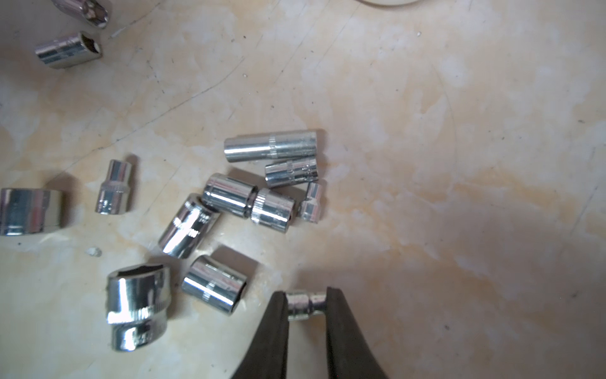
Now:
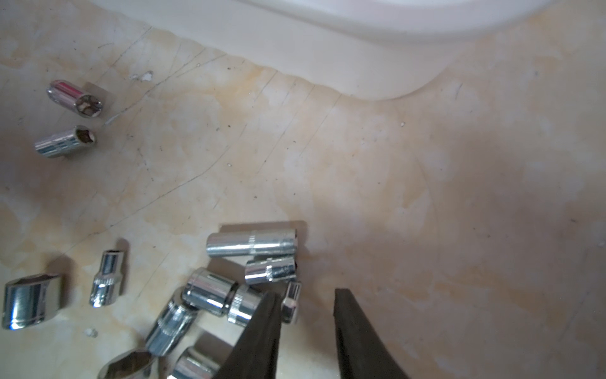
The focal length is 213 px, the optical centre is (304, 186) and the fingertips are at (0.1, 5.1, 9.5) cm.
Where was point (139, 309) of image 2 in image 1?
[148, 224]
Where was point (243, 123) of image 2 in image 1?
[259, 34]
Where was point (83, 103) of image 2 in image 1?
[88, 10]
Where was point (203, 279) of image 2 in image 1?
[222, 181]
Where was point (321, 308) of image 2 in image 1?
[340, 215]
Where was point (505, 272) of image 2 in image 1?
[519, 172]
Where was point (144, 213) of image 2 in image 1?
[154, 126]
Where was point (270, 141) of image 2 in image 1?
[287, 51]
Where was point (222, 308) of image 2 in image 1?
[244, 208]
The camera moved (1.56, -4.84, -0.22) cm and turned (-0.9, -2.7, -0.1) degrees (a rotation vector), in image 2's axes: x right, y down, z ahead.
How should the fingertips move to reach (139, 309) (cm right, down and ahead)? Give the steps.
In image 1: (148, 224)
Lens distortion: small
With the camera's turn undone = (148, 224) rotated by (0.9, 2.7, 0.1) degrees = (163, 219)
Disparity in y = 219 - 309 = -90 px
Pixels from centre = 219 - 186 = 33 px
Depth = (focal length × move down - pixels from centre × move ahead) / disparity = (213 × (-4.84) - 33 × (-0.22)) / (-90) = (-1030.92 - (-7.26)) / (-90) = -1023.66 / (-90) = 11.4 cm
Right of the camera ≈ -8.9 cm
Down from the camera ≈ 6.2 cm
Offset = (right, down, depth) - fingertips = (-8.9, 6.2, 11.4) - (0.1, 5.1, 9.5) = (-9.0, 1.1, 1.9) cm
Would closing now pinch that exact spot? no
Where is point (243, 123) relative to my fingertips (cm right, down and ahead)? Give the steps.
In image 1: (259, 34)
Lens distortion: small
With the camera's turn undone = (259, 34) rotated by (0.9, 2.7, 0.1) degrees = (269, 30)
Disparity in y = 30 - 123 = -93 px
Pixels from centre = 30 - 186 = -156 px
Depth = (focal length × move down - pixels from centre × move ahead) / disparity = (213 × (-4.84) - (-156) × (-0.22)) / (-93) = (-1030.92 - 34.32) / (-93) = -1065.24 / (-93) = 11.5 cm
Right of the camera ≈ -3.3 cm
Down from the camera ≈ -3.1 cm
Offset = (right, down, depth) - fingertips = (-3.3, -3.1, 11.5) - (0.1, 5.1, 9.5) = (-3.4, -8.2, 2.0) cm
Would closing now pinch that exact spot? no
